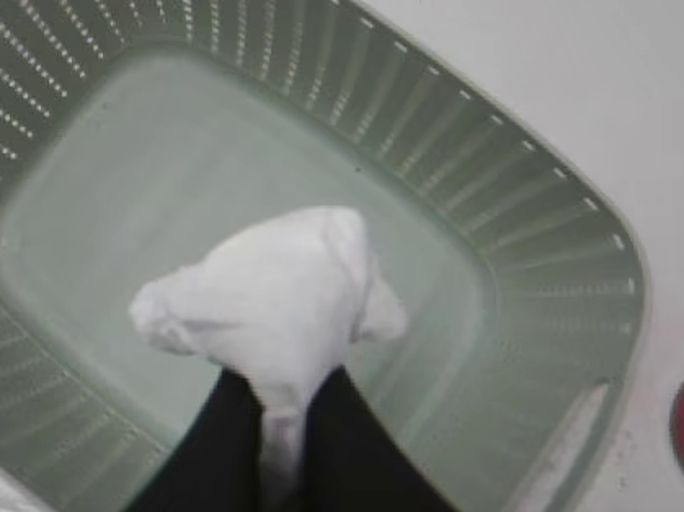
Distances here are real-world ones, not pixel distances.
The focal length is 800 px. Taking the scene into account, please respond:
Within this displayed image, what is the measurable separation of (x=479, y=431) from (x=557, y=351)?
3.6cm

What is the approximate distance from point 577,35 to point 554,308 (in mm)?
118

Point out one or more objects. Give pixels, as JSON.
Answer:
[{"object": "white paper wad", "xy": [273, 300]}]

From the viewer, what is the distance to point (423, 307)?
296mm

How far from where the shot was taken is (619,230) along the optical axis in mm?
223

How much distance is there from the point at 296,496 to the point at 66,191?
8.66 inches

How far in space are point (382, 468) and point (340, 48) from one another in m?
0.186

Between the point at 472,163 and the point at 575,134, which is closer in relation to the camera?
the point at 472,163

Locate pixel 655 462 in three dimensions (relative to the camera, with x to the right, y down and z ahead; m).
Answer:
(0.110, 0.073, 0.293)

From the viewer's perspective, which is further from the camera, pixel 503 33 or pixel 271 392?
pixel 503 33

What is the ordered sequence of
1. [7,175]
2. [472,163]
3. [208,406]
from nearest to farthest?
1. [208,406]
2. [472,163]
3. [7,175]

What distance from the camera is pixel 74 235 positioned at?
11.49 inches

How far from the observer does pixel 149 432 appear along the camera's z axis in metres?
0.282

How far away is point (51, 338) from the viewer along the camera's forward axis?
0.937 feet

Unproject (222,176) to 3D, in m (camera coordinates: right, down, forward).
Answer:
(-0.045, -0.030, 0.297)

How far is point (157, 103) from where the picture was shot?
0.302 m

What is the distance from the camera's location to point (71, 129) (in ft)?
0.980

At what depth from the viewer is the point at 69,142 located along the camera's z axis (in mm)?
298
